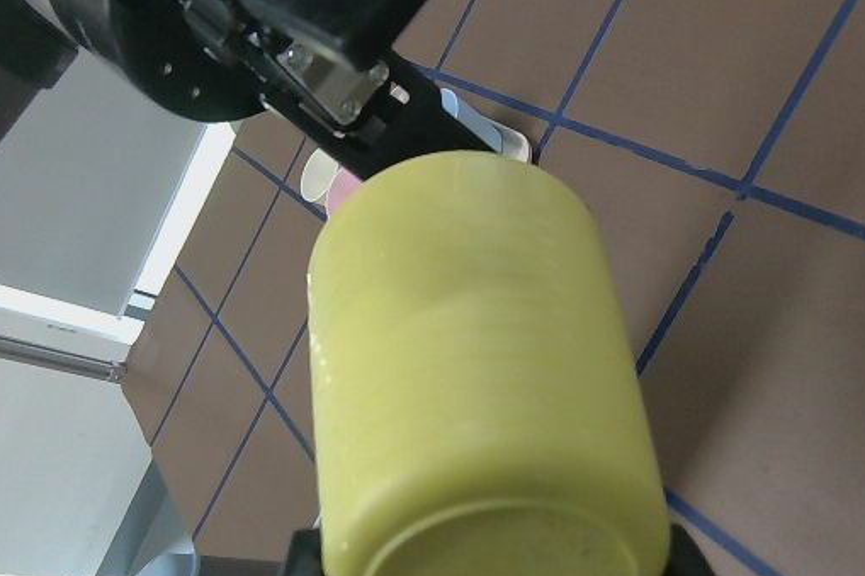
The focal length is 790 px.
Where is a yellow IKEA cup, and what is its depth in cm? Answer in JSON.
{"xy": [497, 517], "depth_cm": 12.2}
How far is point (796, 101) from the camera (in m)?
0.627
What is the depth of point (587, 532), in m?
0.124
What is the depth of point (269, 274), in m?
1.164
